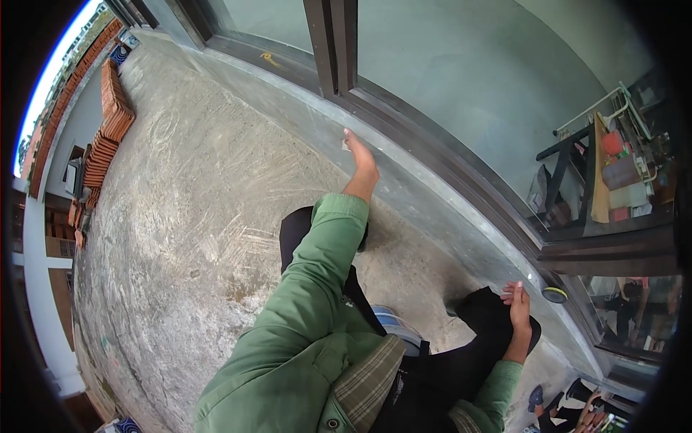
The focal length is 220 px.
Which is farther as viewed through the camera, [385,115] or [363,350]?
[385,115]

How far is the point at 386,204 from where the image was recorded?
0.95 meters

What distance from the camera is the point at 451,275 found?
924 millimetres

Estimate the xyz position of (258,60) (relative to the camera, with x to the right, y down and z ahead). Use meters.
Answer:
(-0.299, -0.515, 0.537)

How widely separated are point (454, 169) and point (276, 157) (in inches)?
32.49

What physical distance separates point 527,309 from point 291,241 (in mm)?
606

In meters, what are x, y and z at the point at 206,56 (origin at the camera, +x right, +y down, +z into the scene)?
(-0.632, -0.712, 0.613)

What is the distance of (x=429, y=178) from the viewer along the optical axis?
1.677ft

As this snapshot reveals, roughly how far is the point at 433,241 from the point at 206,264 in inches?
42.50

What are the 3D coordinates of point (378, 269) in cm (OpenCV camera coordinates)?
(11.4, 21.4, 93.0)

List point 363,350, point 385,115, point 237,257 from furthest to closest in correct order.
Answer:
point 237,257, point 385,115, point 363,350

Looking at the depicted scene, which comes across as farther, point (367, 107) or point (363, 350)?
point (367, 107)

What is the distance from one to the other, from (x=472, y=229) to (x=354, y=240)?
336mm

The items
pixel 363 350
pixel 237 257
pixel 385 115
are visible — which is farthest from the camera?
pixel 237 257

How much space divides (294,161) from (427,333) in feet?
3.36

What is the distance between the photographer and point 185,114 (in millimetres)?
1038

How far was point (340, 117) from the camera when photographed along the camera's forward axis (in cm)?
53.9

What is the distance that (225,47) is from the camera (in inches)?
22.45

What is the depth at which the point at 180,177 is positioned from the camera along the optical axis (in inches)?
38.87

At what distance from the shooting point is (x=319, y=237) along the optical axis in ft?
1.26

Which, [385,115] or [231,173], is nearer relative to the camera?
[385,115]

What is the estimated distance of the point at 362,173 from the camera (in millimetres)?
471

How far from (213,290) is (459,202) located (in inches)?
43.54
